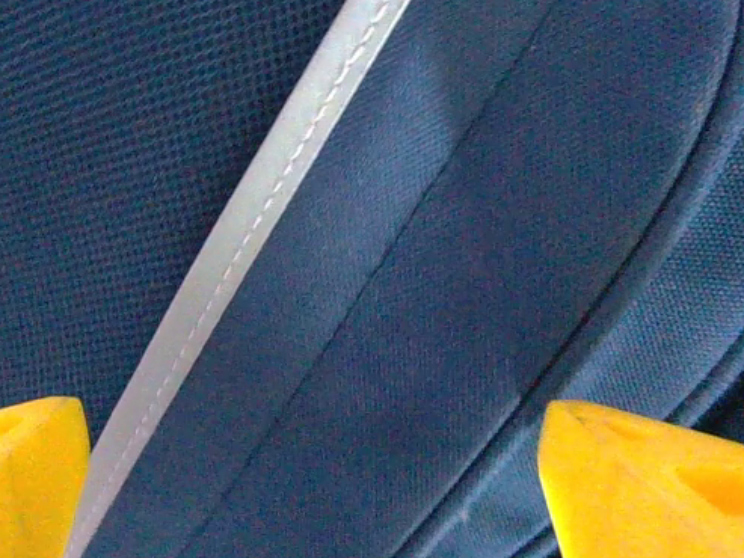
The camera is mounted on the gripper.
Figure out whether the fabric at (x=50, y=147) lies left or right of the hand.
Confirmed: left.
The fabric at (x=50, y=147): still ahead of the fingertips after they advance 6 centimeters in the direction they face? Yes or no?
no
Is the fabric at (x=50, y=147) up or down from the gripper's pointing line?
Go up.
